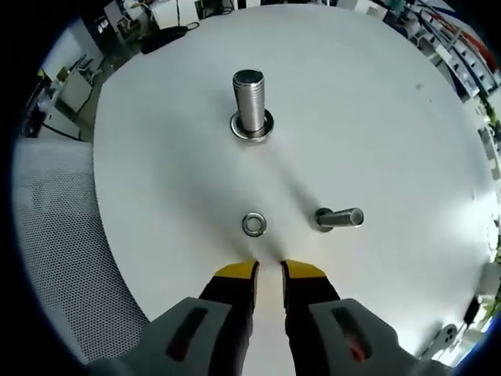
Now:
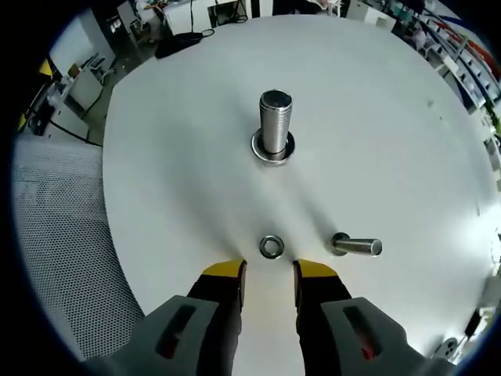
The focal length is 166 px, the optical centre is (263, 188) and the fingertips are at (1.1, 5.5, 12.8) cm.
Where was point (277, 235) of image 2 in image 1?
[260, 212]
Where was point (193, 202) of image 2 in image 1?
[179, 187]
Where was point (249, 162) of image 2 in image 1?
[229, 142]
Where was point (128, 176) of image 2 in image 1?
[119, 170]
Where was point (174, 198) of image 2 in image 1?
[162, 186]
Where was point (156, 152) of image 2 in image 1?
[143, 143]
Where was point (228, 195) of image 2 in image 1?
[211, 176]
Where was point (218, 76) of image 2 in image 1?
[202, 66]
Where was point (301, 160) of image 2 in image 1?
[282, 137]
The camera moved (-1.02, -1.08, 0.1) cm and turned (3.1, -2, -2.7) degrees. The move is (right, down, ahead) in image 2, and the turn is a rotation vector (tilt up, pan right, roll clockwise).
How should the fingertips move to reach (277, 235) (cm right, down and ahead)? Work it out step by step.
In image 1: (260, 212)
Lens distortion: small
Without the rotation = (260, 212) rotated by (-3.1, 2, 2.7) degrees = (264, 221)
Shift in y = 221 - 235 = -14 px
Pixels from centre = 221 - 188 = 33 px
Depth = (focal length * move down - pixels from centre * move ahead) / shift = (166 * (-1.08) - 33 * 0.1) / (-14) = (-179.28 - 3.3) / (-14) = -182.58 / (-14) = 13.0 cm
Right of the camera = (x - centre x) * depth / focal length = (277 - 263) * 13.0 / 166 = 1.1 cm
Down from the camera = (y - centre y) * depth / focal length = (235 - 188) * 13.0 / 166 = 3.7 cm
From the fingertips = (right, down, depth) - fingertips = (1.1, 3.7, 13.0) - (1.1, 5.5, 12.8) = (0.0, -1.8, 0.2) cm
Between the fingers? maybe
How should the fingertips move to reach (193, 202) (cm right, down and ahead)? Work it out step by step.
In image 1: (179, 187)
Lens distortion: too large to triangulate
Depth by eye ~ 13.3 cm
Right of the camera ~ -6.0 cm
Down from the camera ~ 1.2 cm
From the fingertips = (right, down, depth) - fingertips = (-6.0, 1.2, 13.3) - (1.1, 5.5, 12.8) = (-7.1, -4.3, 0.5) cm
Between the fingers? no
